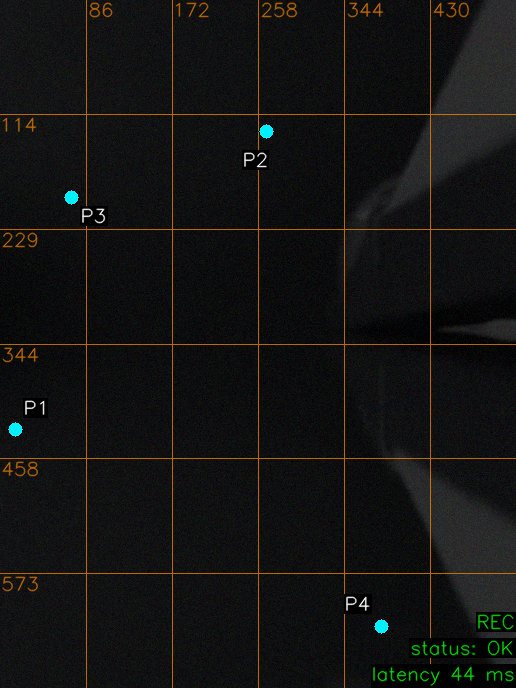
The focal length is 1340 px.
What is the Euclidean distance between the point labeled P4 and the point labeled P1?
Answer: Looks like 163 mm.
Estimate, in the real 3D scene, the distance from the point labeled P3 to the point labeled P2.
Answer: Estimated: 86 mm.
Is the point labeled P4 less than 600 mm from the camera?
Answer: yes
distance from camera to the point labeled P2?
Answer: Somewhere near 397 mm.
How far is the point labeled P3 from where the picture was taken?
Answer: Maybe 451 mm.
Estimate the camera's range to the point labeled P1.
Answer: 470 mm.
